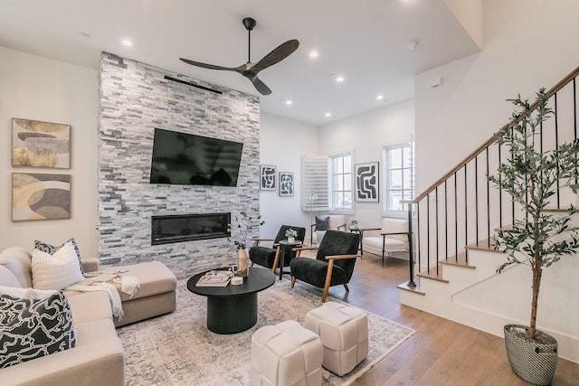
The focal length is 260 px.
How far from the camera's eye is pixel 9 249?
251 centimetres

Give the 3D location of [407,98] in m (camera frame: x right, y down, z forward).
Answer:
(2.58, -2.08, 5.66)

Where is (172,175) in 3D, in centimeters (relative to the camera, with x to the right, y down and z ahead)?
(-200, -29, 441)

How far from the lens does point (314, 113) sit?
6.70m

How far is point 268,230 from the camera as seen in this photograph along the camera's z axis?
658 cm

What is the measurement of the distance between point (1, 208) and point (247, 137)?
3.86m

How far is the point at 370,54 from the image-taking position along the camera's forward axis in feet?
12.7

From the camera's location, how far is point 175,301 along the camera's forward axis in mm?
3096

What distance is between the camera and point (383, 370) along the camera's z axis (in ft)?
6.93

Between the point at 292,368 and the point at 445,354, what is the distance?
1.56 metres

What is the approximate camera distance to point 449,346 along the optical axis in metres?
2.43

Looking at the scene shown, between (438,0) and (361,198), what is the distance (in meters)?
4.51

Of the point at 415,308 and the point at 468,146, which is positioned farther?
the point at 468,146

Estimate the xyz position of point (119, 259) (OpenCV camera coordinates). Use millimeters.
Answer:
(-2577, 1017, 3928)

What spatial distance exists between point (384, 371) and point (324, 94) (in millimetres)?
4836

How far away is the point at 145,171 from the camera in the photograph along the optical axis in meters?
4.17

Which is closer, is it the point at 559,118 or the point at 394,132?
the point at 559,118

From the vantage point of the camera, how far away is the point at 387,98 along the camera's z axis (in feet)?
18.5

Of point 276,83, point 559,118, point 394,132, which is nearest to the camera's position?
point 559,118

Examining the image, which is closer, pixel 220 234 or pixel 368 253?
pixel 220 234

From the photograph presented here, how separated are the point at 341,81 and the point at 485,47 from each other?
2143 millimetres

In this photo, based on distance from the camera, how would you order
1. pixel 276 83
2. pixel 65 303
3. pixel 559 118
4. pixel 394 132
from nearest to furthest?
pixel 65 303 < pixel 559 118 < pixel 276 83 < pixel 394 132

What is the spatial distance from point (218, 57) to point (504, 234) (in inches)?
165
